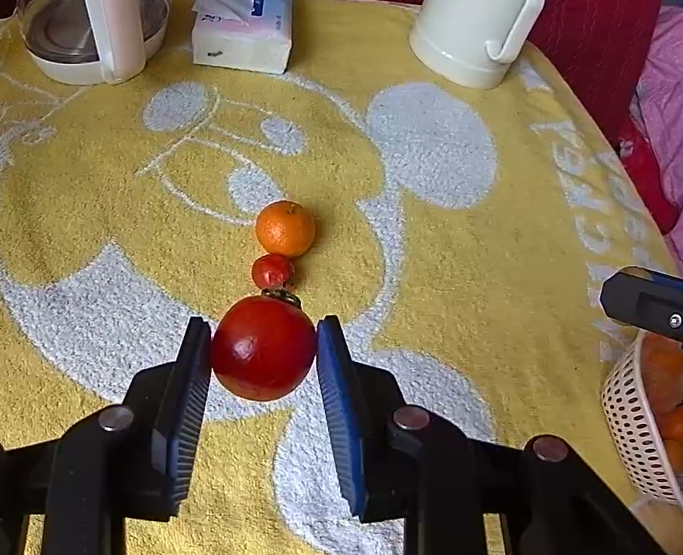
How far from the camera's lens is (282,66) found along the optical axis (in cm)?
40.8

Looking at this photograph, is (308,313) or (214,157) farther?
(214,157)

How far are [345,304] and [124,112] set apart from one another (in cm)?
24.8

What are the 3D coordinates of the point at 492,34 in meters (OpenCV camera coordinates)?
(0.167, -0.243, 0.418)

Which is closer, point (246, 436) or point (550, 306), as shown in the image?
point (246, 436)

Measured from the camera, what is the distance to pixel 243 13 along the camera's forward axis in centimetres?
37.5

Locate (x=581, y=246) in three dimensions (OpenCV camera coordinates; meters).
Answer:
(0.236, -0.022, 0.410)

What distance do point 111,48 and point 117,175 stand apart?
10.2 cm

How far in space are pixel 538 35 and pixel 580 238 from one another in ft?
2.593

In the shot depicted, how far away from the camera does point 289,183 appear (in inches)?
14.06

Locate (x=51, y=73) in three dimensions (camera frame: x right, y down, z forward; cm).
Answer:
(-27.0, -18.8, 34.3)

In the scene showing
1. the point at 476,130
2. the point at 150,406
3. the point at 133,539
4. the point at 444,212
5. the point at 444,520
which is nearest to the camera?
the point at 444,520

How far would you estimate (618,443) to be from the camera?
30.8 centimetres

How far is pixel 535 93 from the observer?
512 mm

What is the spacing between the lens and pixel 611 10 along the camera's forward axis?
91.0 cm

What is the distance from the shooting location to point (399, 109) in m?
0.428

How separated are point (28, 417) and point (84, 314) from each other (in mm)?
80

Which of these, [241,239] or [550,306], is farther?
[550,306]

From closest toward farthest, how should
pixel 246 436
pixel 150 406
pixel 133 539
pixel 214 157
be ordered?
pixel 150 406
pixel 133 539
pixel 246 436
pixel 214 157

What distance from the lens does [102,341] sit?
267 mm

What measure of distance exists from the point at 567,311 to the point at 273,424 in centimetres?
26.1

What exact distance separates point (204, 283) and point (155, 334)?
0.161 feet

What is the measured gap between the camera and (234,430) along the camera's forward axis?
0.267 m
